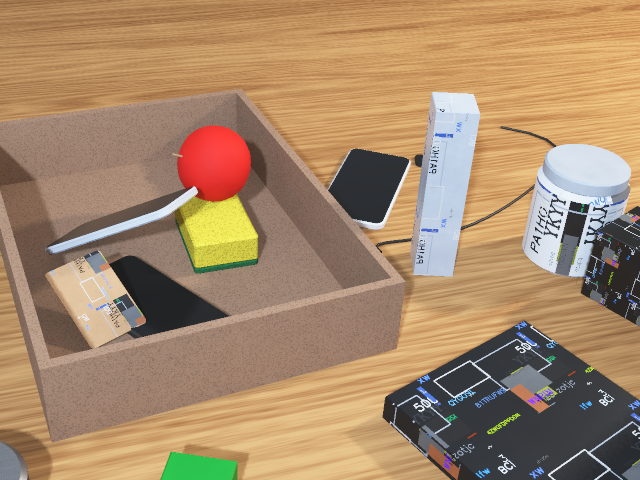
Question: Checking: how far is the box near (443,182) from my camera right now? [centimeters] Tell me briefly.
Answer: Roughly 81.7 centimetres.

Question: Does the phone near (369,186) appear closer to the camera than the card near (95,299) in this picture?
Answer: No

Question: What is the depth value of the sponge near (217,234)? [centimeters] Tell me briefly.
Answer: Around 85.2 centimetres.

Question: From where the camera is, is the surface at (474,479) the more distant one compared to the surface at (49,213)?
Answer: No

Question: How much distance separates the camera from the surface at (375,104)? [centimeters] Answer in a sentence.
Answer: The surface at (375,104) sits about 119.5 centimetres away.

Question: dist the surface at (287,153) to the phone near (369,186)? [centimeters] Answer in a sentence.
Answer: That's roughly 12.7 centimetres.

